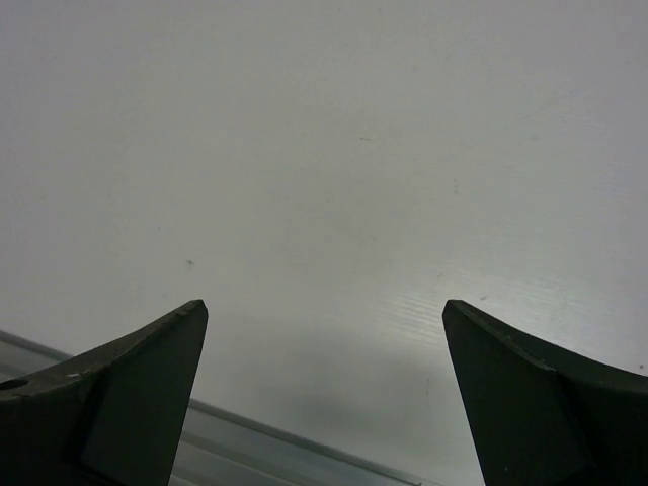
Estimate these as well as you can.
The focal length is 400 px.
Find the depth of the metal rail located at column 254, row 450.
About 33.0 cm from the camera.

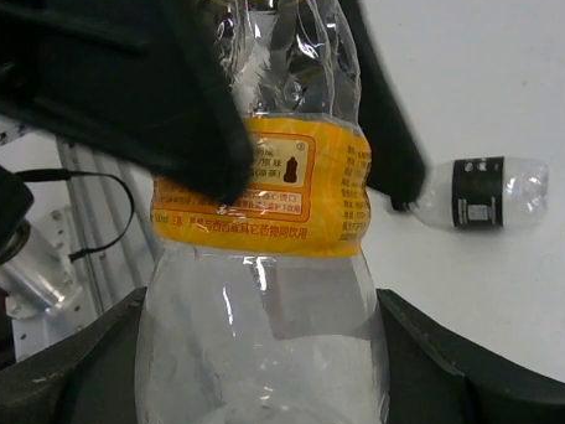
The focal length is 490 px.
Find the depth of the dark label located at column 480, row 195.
About 42.5 cm from the camera.

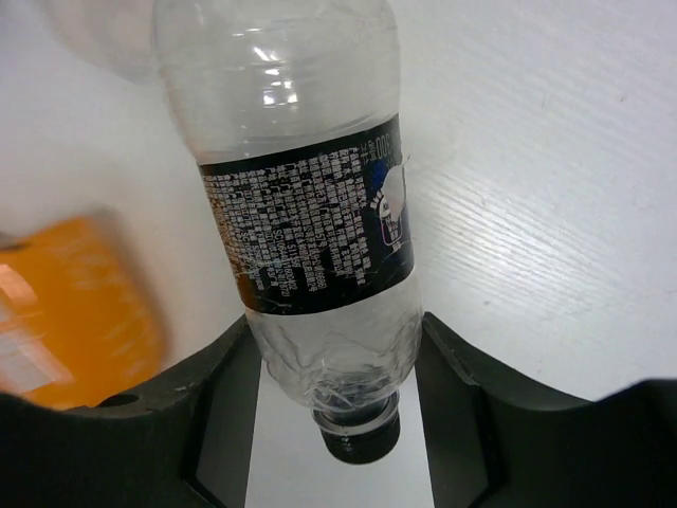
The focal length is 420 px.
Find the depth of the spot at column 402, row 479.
About 22.1 cm from the camera.

